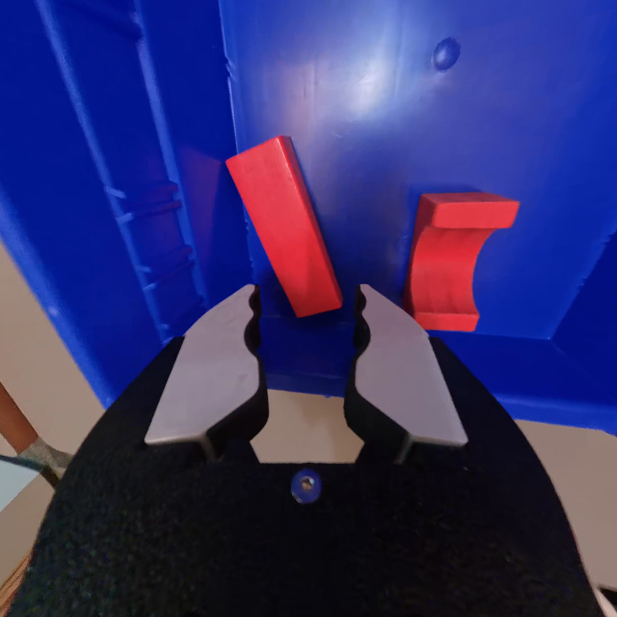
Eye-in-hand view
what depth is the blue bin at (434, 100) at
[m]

Around 0.109 m.

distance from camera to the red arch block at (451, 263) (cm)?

Around 13.4 cm.

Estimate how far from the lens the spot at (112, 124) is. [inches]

Roughly 2.8 in from the viewpoint.

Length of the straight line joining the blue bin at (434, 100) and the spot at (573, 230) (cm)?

9.2 cm or so.

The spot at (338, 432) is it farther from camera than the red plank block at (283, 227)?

yes

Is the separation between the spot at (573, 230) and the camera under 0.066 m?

no

